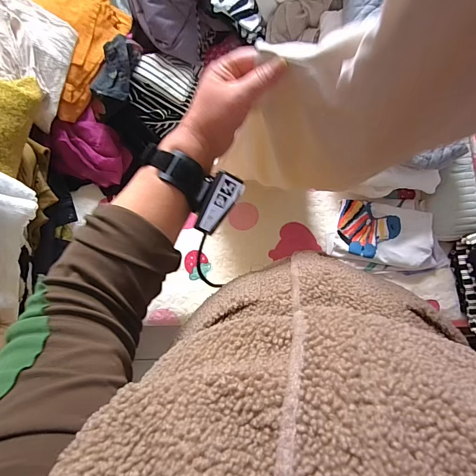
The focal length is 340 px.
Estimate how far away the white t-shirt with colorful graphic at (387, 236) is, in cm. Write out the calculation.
Endpoints: (327, 238), (446, 260)
True size ≈ 32.1 cm
Apparent size = √((446 - 327)² + (260 - 238)²) = 121 px
Depth = focal length × true size / apparent size = 340 × 32.1 / 121 = 90.2 cm
